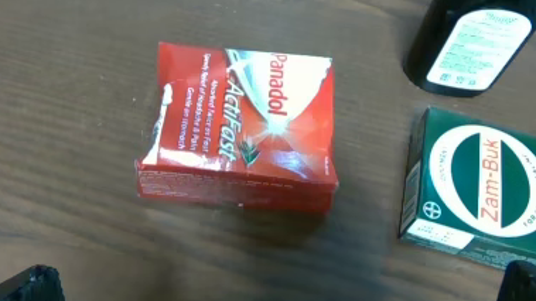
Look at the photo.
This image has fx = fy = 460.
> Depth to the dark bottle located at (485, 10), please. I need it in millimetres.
Roughly 210 mm.
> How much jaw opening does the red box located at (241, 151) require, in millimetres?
Roughly 76 mm.
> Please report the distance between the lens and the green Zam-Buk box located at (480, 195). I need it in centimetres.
Roughly 19.8 cm.
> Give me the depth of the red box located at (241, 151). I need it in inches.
Roughly 7.5 in.
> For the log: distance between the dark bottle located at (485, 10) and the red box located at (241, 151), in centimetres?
Roughly 12.9 cm.
